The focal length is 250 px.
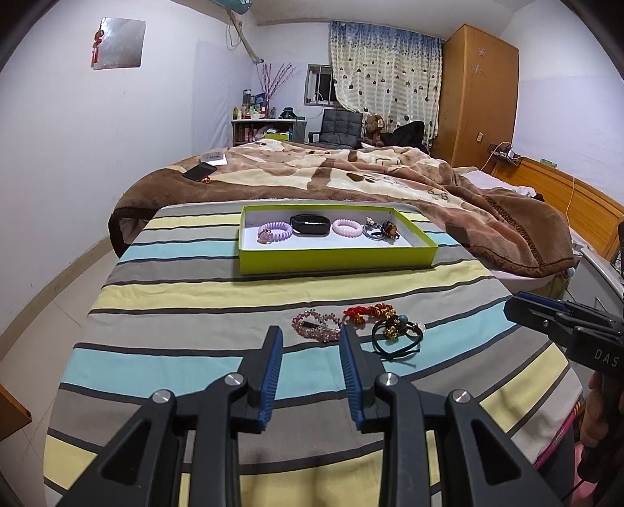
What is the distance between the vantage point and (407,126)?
7.492 feet

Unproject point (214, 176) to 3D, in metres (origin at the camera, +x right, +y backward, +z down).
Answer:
(-0.368, -0.855, -0.298)

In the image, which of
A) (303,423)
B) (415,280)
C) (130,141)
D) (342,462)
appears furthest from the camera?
(130,141)

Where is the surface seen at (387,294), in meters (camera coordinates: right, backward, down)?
(0.089, -0.276, 0.048)

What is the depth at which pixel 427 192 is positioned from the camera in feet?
3.139

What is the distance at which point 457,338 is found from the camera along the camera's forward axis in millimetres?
219

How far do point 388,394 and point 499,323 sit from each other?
27.6 cm

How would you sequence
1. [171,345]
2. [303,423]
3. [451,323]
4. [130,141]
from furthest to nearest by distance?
[130,141] > [451,323] > [171,345] > [303,423]

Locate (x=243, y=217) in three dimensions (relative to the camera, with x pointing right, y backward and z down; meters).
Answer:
(-0.105, -0.363, -0.056)

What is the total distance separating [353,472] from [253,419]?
0.109 m

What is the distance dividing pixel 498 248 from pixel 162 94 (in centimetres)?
213.4

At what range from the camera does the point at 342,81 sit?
2.233 metres

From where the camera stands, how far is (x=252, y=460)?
0.363ft

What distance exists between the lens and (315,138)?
2.521m

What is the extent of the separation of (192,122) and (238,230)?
195.2 cm

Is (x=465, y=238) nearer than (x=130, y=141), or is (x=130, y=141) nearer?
(x=465, y=238)

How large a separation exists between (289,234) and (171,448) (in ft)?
1.100

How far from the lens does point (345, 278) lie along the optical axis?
0.294 m

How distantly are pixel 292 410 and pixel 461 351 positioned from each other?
17.7 cm

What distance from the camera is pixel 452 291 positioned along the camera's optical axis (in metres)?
0.289

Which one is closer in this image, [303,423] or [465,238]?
[303,423]

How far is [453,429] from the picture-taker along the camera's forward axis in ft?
0.162

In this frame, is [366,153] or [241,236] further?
[366,153]
